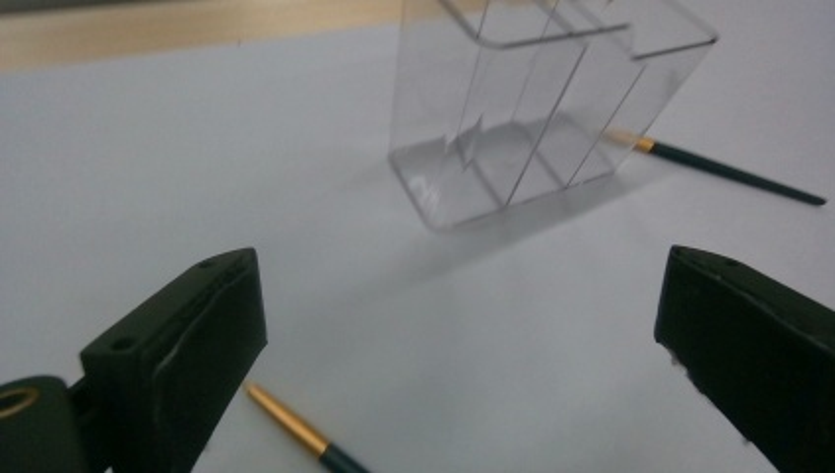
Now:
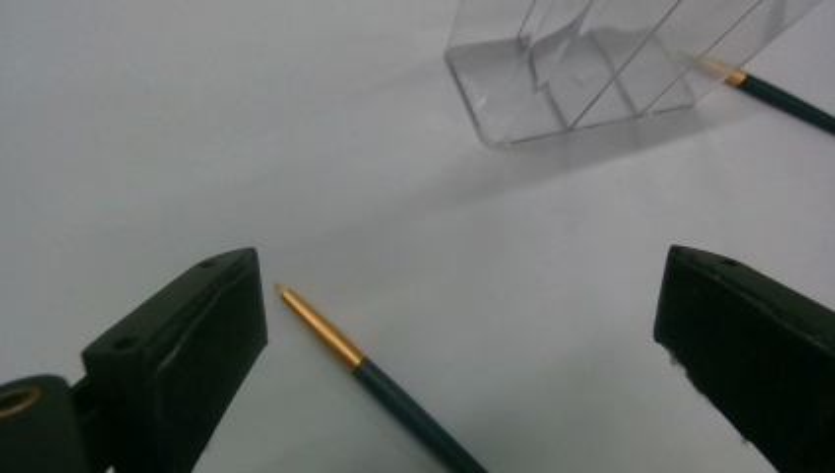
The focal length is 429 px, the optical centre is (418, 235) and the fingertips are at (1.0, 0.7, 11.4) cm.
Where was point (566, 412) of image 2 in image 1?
out of view
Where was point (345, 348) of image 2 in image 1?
[311, 436]
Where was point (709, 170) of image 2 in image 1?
[639, 227]
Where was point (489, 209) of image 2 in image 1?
[441, 287]
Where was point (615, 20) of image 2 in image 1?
[516, 114]
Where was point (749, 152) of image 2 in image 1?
[671, 207]
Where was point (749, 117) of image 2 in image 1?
[665, 177]
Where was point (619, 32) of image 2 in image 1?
[524, 123]
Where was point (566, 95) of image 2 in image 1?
[493, 178]
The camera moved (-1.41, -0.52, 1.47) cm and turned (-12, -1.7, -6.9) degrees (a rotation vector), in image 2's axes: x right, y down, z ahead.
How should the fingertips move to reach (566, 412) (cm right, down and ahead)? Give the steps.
In image 1: out of view, so can't triangulate
Depth: about 15.4 cm
Right of the camera = (x - centre x) * depth / focal length = (566 - 418) * 15.4 / 429 = 5.3 cm
Down from the camera = (y - centre y) * depth / focal length = (412 - 235) * 15.4 / 429 = 6.4 cm
From the fingertips = (right, down, depth) - fingertips = (5.3, 6.4, 15.4) - (1.0, 0.7, 11.4) = (4.3, 5.7, 4.0) cm
Would closing now pinch that exact spot? no
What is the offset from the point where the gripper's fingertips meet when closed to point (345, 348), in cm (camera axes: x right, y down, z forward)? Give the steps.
In image 1: (311, 436)
Lens distortion: small, but the point shifts too little to triangulate reliably
Depth: about 14.4 cm
Right of the camera = (x - centre x) * depth / focal length = (345 - 418) * 14.4 / 429 = -2.5 cm
Down from the camera = (y - centre y) * depth / focal length = (348 - 235) * 14.4 / 429 = 3.8 cm
From the fingertips = (right, down, depth) - fingertips = (-2.5, 3.8, 14.4) - (1.0, 0.7, 11.4) = (-3.5, 3.1, 3.0) cm
Would closing now pinch that exact spot? no
